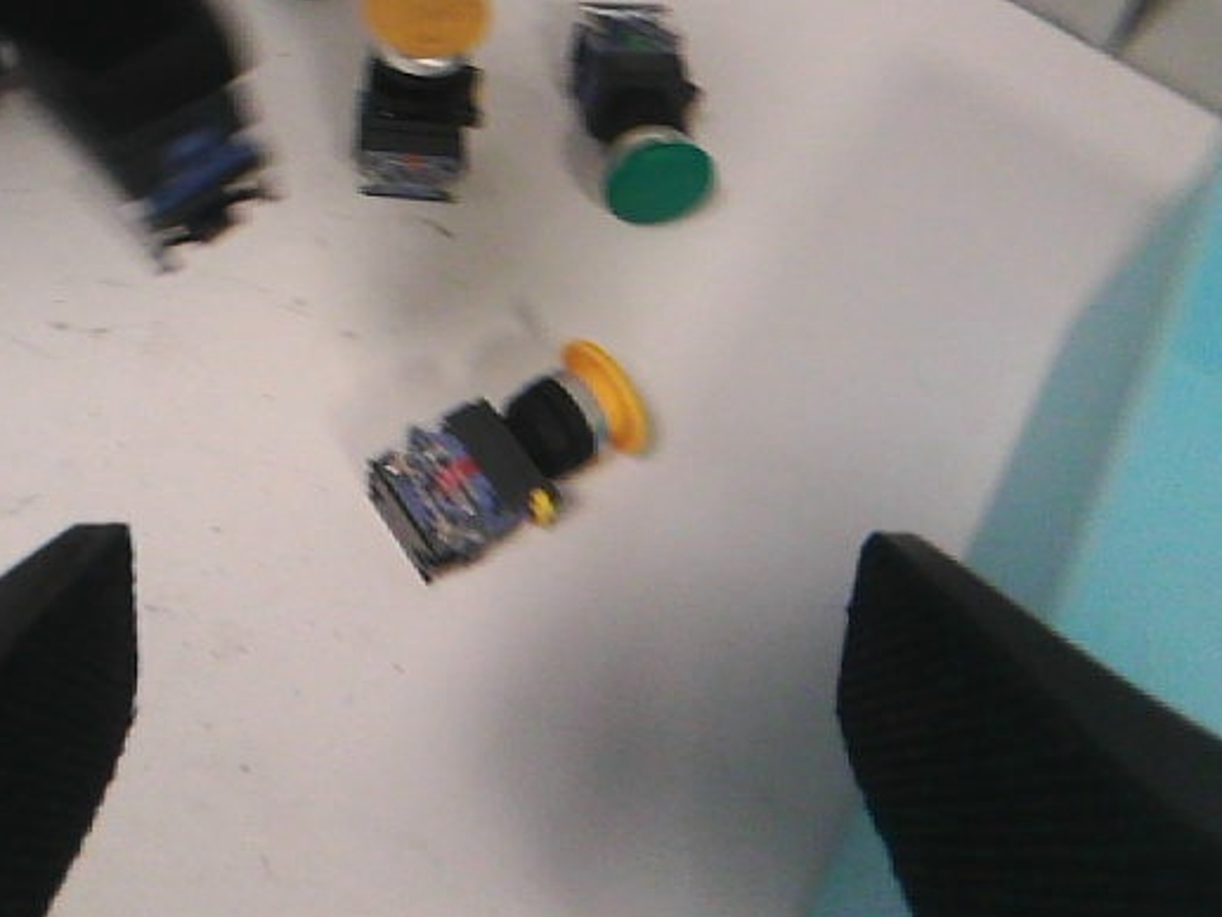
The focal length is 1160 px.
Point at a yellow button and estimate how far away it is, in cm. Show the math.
Pixel: (426, 5)
Edge pixels: (365, 8), (488, 8)
Size in the image = 488 - 365 = 123 px
Actual size ≈ 3.7 cm
Depth = focal length * actual size / size in the image = 1160 * 3.7 / 123 = 34.9 cm
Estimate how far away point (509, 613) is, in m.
0.339
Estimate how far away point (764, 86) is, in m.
0.460
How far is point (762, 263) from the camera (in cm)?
41.6
